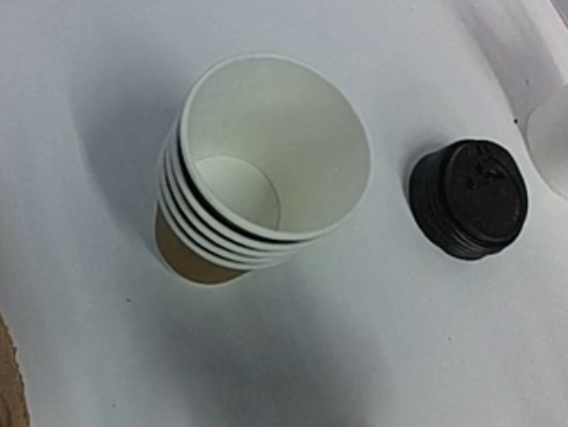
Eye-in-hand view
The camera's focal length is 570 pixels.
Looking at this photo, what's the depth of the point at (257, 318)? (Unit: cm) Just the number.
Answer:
36.0
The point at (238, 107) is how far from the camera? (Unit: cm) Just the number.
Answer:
28.1
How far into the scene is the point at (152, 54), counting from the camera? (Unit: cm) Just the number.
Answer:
40.4
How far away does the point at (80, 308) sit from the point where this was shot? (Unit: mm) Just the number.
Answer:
323
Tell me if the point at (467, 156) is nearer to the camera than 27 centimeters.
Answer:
No.
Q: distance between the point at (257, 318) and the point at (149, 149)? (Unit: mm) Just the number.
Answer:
133
